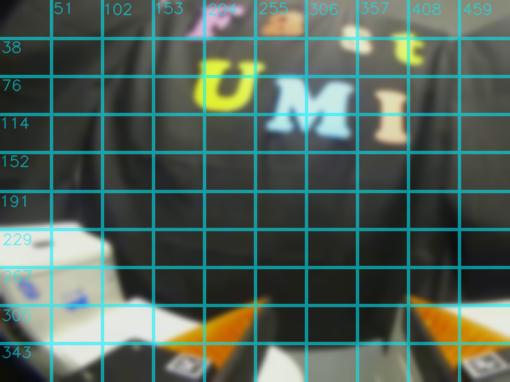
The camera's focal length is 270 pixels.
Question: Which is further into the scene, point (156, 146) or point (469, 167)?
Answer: point (156, 146)

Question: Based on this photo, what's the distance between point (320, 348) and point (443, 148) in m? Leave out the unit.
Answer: 1.145

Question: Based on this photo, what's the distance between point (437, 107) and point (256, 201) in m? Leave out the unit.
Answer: 0.931

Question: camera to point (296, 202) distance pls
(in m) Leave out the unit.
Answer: 1.009

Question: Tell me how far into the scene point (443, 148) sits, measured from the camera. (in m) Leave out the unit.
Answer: 0.932

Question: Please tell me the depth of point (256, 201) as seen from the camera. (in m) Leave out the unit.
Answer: 1.026

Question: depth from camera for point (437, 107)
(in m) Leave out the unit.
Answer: 0.949

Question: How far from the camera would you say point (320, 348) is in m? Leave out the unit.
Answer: 0.931

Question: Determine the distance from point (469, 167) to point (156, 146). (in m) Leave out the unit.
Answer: 1.312

